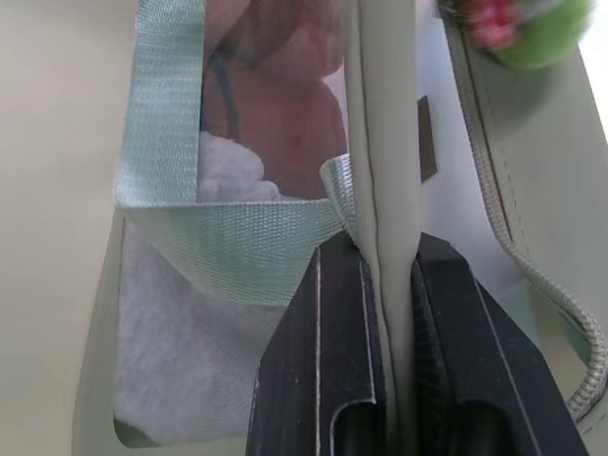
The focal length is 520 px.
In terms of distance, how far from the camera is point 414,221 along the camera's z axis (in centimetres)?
7.4

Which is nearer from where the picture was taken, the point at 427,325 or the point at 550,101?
the point at 427,325

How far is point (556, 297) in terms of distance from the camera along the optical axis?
0.100m

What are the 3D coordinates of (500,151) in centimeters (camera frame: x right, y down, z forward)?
(4.2, -1.6, 10.9)

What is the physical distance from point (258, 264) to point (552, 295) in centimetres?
5.9

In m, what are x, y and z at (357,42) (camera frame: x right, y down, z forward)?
(0.008, -0.029, 0.080)

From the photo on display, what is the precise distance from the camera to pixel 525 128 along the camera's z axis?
11.0 cm

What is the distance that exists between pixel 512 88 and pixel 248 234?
6.5cm

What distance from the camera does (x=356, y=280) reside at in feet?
0.226

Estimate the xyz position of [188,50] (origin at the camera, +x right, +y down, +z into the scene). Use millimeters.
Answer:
(-32, -50, 145)

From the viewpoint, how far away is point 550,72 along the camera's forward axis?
113mm

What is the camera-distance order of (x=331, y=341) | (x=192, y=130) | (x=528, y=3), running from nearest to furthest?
(x=331, y=341) < (x=528, y=3) < (x=192, y=130)

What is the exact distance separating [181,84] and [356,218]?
8.6 centimetres

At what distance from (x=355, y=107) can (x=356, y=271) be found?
0.025 m

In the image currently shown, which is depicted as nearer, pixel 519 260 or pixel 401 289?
pixel 401 289

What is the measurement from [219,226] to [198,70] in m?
0.057

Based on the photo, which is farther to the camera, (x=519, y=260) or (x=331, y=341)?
(x=519, y=260)

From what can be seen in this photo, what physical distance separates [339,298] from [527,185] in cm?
6.3

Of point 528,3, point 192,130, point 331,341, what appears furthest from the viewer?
point 192,130

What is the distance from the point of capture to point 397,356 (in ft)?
0.228

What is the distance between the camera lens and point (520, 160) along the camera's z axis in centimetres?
10.9

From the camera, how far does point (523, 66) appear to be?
0.107 metres

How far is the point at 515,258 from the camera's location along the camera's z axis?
4.08 inches
